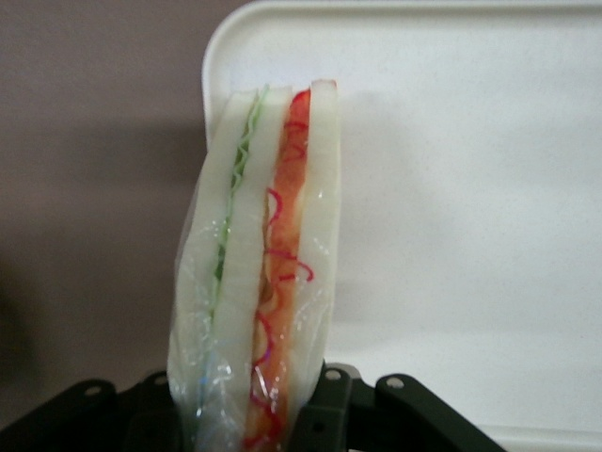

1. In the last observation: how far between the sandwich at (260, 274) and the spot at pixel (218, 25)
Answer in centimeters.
Best guess: 13.5 centimeters.
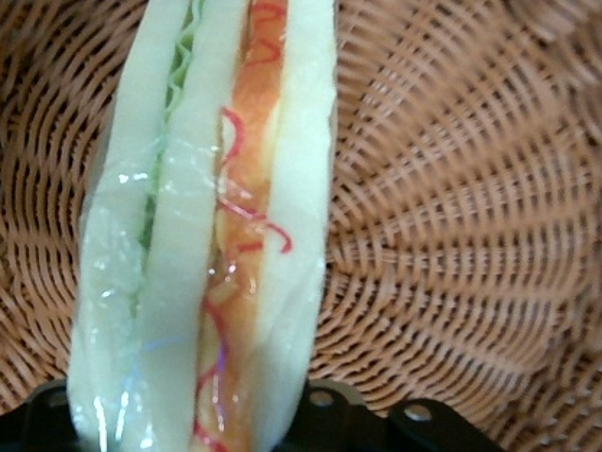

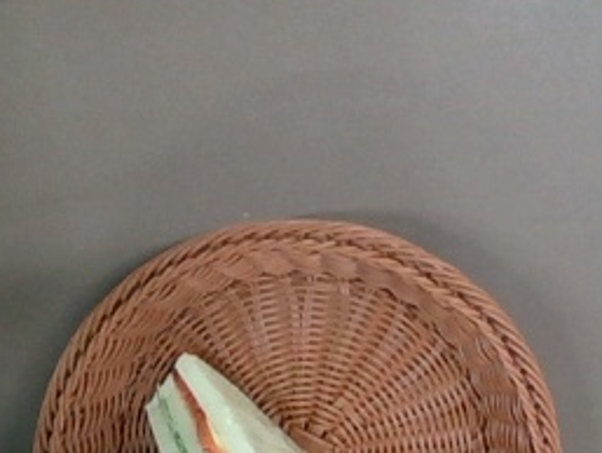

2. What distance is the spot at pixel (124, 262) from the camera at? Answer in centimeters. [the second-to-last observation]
Roughly 10.8 centimeters.
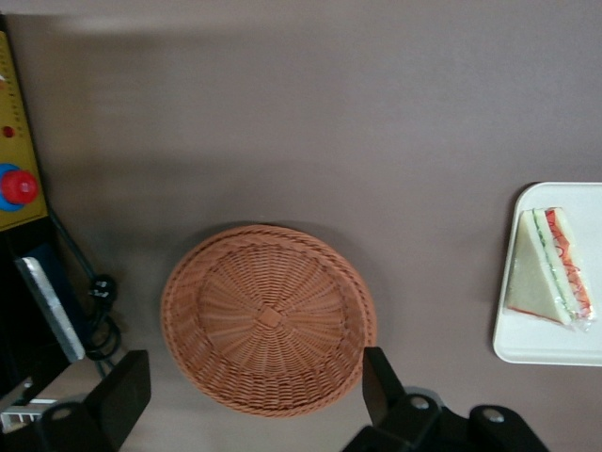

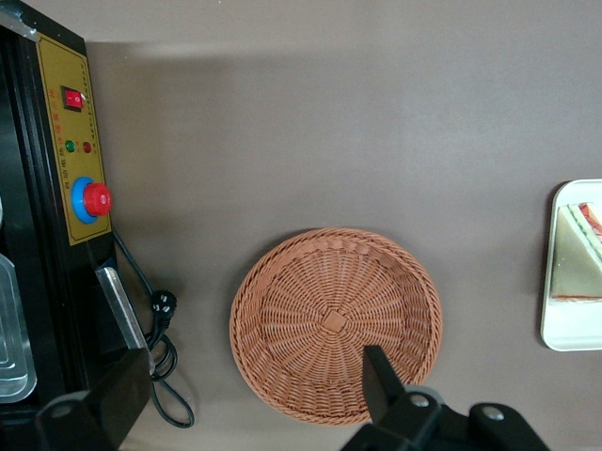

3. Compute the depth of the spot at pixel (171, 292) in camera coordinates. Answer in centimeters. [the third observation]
It's 51.8 centimeters away.
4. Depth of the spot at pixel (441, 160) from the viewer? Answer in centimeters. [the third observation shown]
Roughly 52.9 centimeters from the viewpoint.
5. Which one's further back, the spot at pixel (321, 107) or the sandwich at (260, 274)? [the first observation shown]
It would be the spot at pixel (321, 107).
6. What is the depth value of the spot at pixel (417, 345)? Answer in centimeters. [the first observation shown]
Depth: 22.7 centimeters.
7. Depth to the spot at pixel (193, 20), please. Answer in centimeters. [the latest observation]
Maybe 48.1 centimeters.
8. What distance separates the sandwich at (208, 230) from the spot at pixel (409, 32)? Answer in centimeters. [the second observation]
Roughly 10.2 centimeters.
